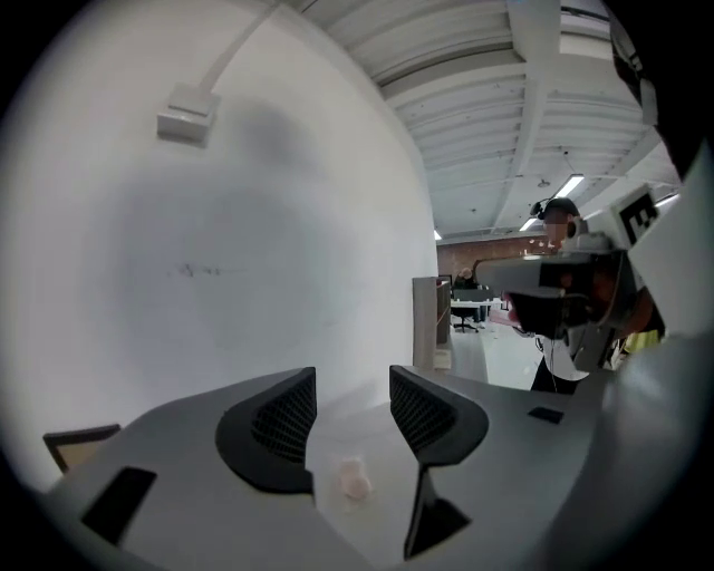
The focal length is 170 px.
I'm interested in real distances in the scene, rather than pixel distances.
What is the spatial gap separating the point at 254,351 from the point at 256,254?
0.169 m

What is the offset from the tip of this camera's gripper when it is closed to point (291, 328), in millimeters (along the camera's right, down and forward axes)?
(-131, 33, 210)

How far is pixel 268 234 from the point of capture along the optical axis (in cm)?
28.3

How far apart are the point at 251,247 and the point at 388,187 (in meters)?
0.707

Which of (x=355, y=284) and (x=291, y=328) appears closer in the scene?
(x=291, y=328)

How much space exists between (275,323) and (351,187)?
1.498ft

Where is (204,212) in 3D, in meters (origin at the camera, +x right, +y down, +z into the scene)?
(-0.225, -0.111, 0.193)

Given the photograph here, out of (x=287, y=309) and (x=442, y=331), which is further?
(x=442, y=331)

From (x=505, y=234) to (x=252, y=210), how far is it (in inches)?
267.09

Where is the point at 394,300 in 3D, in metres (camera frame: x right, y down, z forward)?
(0.179, 0.066, 0.720)

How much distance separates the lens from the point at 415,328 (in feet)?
2.999

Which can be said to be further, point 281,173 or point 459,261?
point 459,261

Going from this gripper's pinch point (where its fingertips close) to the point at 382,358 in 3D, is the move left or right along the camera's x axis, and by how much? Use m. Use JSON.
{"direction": "right", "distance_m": 0.105}

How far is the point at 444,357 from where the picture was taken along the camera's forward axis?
104.1cm

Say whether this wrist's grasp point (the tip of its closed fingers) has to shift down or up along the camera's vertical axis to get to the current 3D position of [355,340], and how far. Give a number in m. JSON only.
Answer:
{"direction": "down", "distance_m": 0.111}

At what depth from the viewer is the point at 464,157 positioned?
160.5 cm

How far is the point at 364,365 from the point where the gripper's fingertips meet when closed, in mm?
466

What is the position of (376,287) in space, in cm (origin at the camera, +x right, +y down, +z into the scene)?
(8.3, 0.6, 59.4)

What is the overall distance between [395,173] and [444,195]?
2.589m

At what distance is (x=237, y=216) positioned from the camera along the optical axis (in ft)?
0.771

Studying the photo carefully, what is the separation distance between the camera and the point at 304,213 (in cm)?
34.7

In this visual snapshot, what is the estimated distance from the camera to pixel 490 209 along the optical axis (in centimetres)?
302.5

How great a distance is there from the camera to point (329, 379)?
0.398 meters

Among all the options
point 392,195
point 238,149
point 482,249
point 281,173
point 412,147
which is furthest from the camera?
point 482,249

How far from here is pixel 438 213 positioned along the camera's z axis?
11.590ft

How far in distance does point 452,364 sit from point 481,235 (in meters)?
5.600

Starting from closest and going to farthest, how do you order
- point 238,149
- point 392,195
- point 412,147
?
1. point 238,149
2. point 392,195
3. point 412,147
